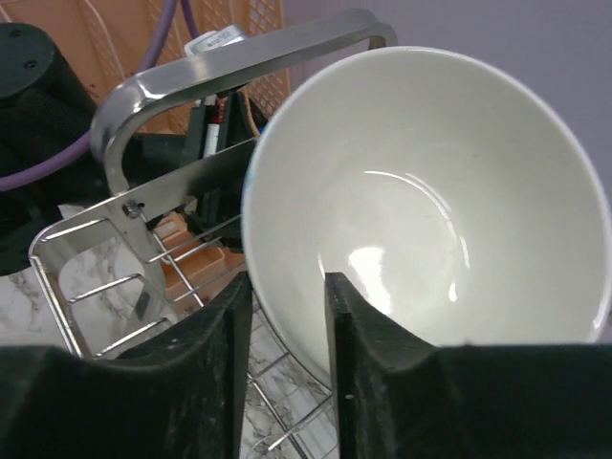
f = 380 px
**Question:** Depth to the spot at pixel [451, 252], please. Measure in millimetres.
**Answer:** 197 mm

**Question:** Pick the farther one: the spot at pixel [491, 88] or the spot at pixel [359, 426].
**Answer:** the spot at pixel [491, 88]

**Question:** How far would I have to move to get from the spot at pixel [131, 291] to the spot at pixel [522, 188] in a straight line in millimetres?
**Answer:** 505 mm

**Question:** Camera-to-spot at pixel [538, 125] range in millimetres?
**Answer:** 168 mm

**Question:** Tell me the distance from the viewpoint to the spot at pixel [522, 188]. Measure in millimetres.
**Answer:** 182 mm

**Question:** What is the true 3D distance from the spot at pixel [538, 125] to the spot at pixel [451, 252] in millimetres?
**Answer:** 72 mm

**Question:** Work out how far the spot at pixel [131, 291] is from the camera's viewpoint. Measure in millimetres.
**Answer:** 528 mm

